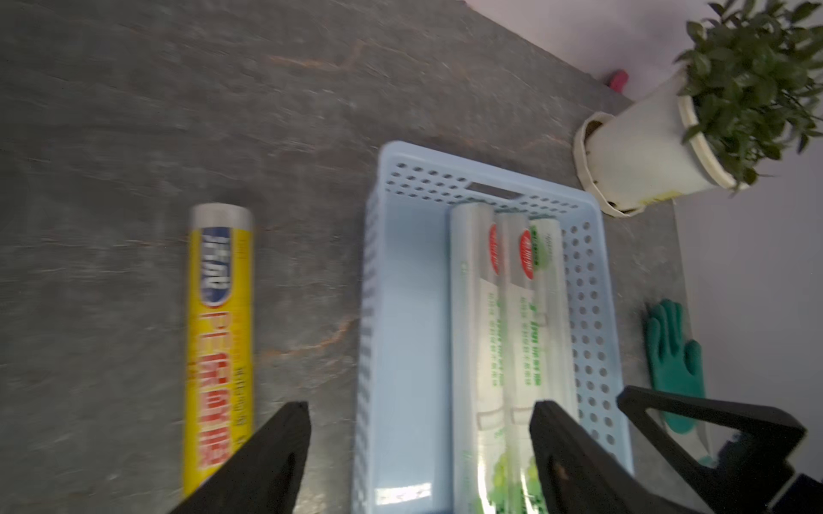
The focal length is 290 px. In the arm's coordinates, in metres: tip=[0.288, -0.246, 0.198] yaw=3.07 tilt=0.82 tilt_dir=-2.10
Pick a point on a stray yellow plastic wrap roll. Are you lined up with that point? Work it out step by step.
Stray yellow plastic wrap roll: pixel (218, 366)
Spot straight below the gripper: (324, 362)
Error right in the image: about -0.075 m
Error up in the image: about 0.004 m
Image right, in the arm's axes = (cos(yaw), sin(yaw)) = (cos(3.07), sin(3.07)) = (-0.997, 0.072)
Image up, in the arm's axes = (-sin(yaw), cos(yaw)) = (-0.072, -0.997)
Move = error right * image right + error up * image up = -0.075 * (-0.997, 0.072) + 0.004 * (-0.072, -0.997) = (0.074, -0.009) m
Goal = tip + move = (0.288, -0.246) + (0.074, -0.009) = (0.362, -0.255) m
Distance to move = sqrt(0.074^2 + (-0.009)^2) = 0.075 m
Lined up (within 0.02 m)? 0.075 >= 0.02, so no
